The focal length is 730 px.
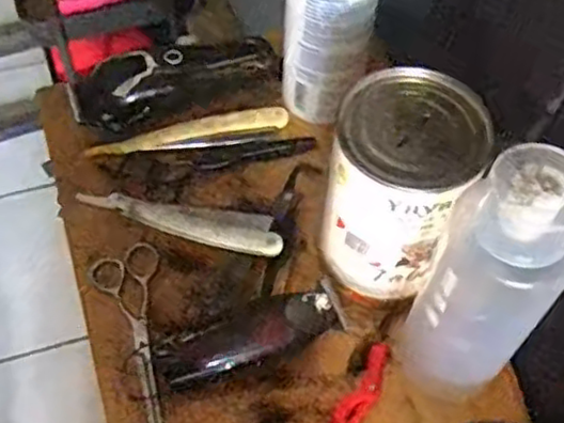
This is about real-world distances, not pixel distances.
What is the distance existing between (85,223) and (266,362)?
0.17m

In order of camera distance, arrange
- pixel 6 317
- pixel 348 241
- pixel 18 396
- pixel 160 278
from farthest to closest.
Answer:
pixel 6 317
pixel 18 396
pixel 160 278
pixel 348 241

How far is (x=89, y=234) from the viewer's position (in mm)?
515

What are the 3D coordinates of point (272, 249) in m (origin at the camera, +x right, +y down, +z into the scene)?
(-0.006, 0.025, 0.486)

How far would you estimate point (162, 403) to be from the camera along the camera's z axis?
44.3 cm

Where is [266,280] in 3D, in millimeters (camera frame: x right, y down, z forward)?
(-10, 46, 491)

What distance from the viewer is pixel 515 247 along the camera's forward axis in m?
0.34

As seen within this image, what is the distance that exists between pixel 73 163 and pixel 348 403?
27.3 centimetres

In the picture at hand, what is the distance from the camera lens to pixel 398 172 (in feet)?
1.29

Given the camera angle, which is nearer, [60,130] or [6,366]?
[60,130]

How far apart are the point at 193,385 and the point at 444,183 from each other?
197 mm

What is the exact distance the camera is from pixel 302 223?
506 mm

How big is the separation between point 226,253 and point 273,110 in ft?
0.45

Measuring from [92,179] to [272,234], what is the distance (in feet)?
0.50

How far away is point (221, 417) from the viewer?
0.45m

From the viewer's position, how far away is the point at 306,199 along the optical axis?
52.0 centimetres

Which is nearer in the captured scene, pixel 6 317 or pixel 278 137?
pixel 278 137

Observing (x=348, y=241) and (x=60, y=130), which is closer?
(x=348, y=241)

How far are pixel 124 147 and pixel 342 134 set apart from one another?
214 millimetres

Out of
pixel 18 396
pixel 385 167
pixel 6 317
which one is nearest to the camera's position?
pixel 385 167

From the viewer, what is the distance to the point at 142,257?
50.3 centimetres

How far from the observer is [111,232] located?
20.26 inches

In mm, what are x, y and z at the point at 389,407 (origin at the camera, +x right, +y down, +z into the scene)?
(68, 124, 462)
